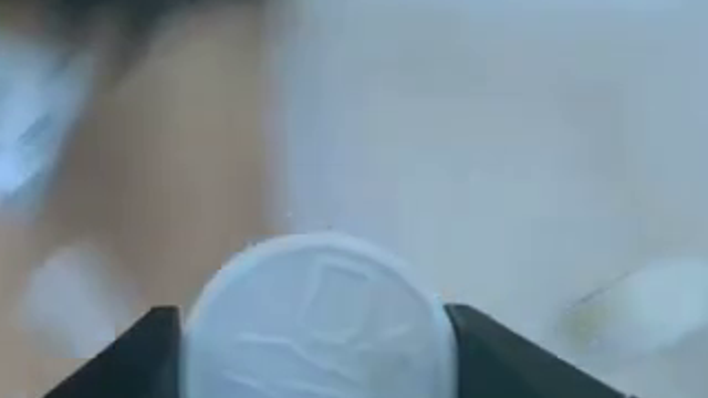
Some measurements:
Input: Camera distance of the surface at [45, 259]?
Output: The camera is 17.8 inches from the surface at [45, 259].
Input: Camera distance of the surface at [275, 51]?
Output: The camera is 23.1 inches from the surface at [275, 51].
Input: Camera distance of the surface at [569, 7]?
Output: The camera is 21.6 inches from the surface at [569, 7].
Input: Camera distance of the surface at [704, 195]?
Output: The camera is 19.9 inches from the surface at [704, 195].
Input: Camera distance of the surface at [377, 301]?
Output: The camera is 3.7 inches from the surface at [377, 301].
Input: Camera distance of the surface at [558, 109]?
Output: The camera is 24.1 inches from the surface at [558, 109].
